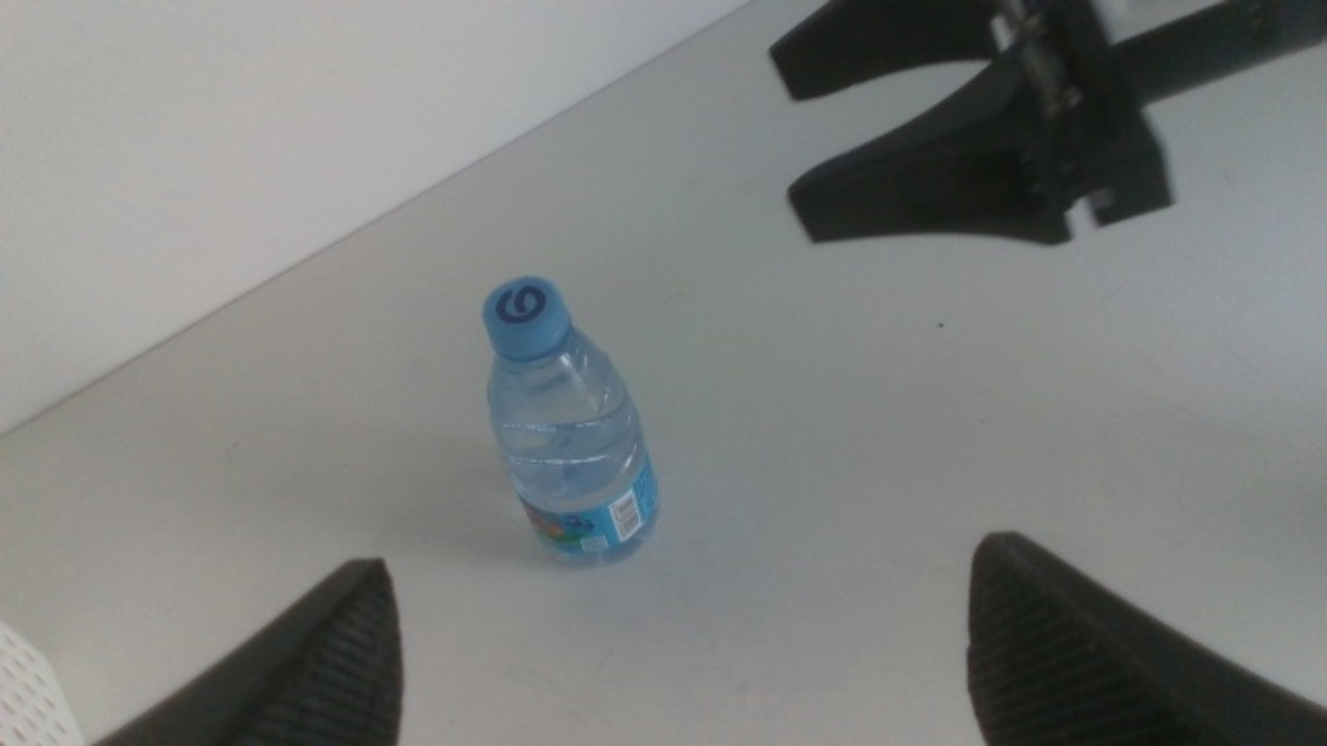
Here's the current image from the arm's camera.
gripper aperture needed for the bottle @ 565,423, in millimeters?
~59 millimeters
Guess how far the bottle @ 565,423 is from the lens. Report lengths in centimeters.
~37.5 centimeters
